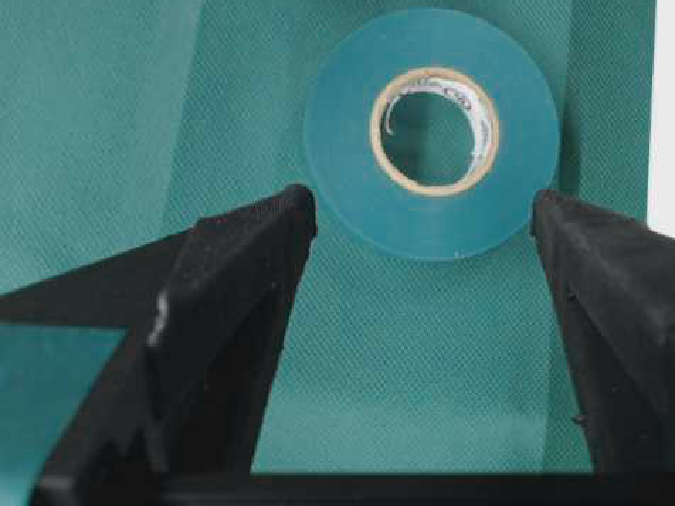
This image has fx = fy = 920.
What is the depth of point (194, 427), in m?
0.12
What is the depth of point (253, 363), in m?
0.13
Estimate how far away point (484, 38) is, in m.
0.26
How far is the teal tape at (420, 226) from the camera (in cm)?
26.6
